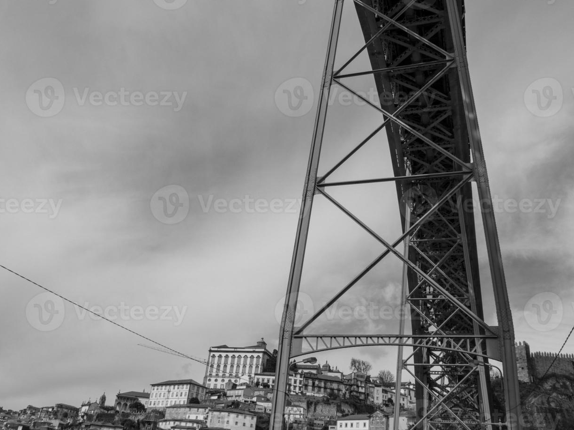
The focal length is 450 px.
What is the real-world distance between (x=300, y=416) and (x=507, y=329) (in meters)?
63.7

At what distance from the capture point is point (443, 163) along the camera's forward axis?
11.7m

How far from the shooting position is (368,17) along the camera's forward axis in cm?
884

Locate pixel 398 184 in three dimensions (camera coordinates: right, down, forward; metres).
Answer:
(3.27, -0.88, 13.27)

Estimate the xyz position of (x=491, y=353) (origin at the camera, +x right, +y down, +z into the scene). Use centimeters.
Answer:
(283, 192, 625)

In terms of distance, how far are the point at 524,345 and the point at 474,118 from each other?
5750 cm

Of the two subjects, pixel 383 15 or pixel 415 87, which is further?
pixel 415 87

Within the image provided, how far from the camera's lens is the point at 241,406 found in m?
65.1

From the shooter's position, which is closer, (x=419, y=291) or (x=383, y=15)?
(x=383, y=15)

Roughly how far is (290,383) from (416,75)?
7380 cm

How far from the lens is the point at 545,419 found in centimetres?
4346

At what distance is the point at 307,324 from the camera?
642 centimetres

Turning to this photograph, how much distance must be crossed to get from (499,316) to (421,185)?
713cm

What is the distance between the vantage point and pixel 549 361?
5284cm

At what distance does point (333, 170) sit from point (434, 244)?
8.99m

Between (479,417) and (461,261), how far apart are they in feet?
26.9

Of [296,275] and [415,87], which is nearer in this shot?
[296,275]

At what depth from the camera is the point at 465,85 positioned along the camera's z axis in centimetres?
744

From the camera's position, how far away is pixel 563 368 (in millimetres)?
52762

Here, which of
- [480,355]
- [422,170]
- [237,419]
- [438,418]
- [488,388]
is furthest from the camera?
[237,419]

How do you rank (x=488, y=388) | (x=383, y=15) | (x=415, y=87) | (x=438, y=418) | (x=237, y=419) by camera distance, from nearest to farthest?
1. (x=383, y=15)
2. (x=415, y=87)
3. (x=488, y=388)
4. (x=438, y=418)
5. (x=237, y=419)

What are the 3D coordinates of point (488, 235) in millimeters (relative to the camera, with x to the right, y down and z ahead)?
(2859, 290, 6414)

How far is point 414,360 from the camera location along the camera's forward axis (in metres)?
18.6
